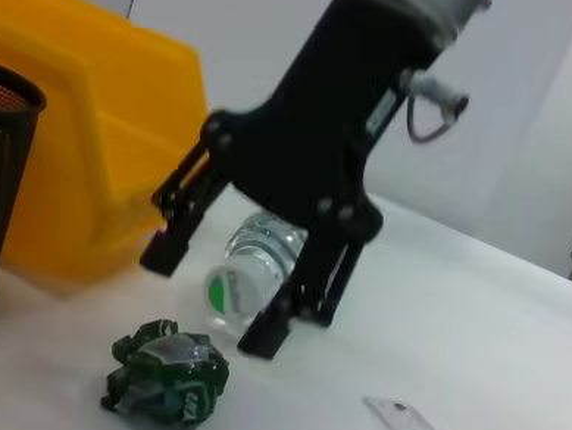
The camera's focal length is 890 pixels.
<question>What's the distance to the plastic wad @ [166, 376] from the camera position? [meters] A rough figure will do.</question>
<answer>Approx. 0.37 m.</answer>
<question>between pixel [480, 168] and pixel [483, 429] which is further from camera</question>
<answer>Pixel [480, 168].</answer>
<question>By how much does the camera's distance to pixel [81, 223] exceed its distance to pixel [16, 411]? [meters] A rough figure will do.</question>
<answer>Approx. 0.08 m.</answer>
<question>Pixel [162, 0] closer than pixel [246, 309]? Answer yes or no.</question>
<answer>No.</answer>
